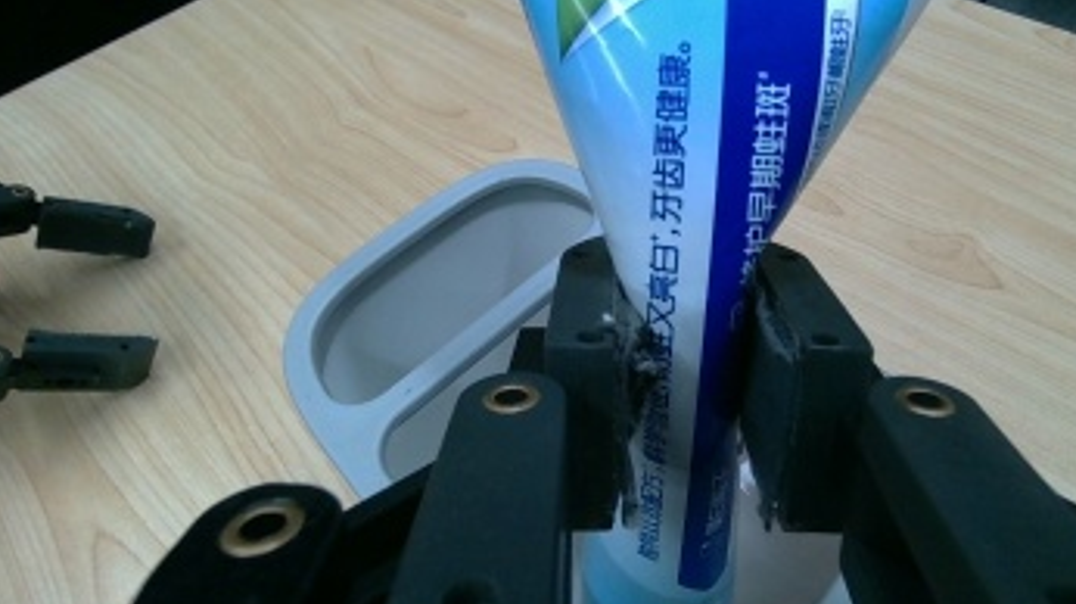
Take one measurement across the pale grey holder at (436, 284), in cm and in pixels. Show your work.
Real size ≈ 7.5 cm
Opposite edges: (318, 438), (547, 159)
Apparent size = √((547 - 318)² + (438 - 159)²) = 361 px
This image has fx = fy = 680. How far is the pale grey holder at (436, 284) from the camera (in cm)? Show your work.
Depth = focal length × real size / apparent size = 680 × 7.5 / 361 = 14.1 cm
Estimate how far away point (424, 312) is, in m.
0.154
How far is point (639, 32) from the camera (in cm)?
7.4
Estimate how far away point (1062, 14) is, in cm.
137.1
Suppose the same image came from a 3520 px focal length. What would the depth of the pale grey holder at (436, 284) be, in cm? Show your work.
Depth = focal length × real size / apparent size = 3520 × 7.5 / 361 = 73.1 cm
